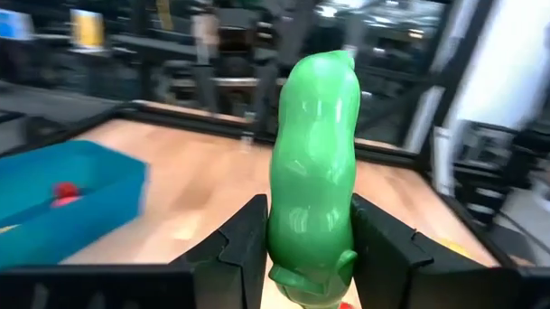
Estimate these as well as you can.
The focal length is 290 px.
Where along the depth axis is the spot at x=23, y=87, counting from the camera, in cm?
317.5
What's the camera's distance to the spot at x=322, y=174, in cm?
7.8
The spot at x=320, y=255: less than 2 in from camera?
no
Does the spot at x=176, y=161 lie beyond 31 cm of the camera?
yes
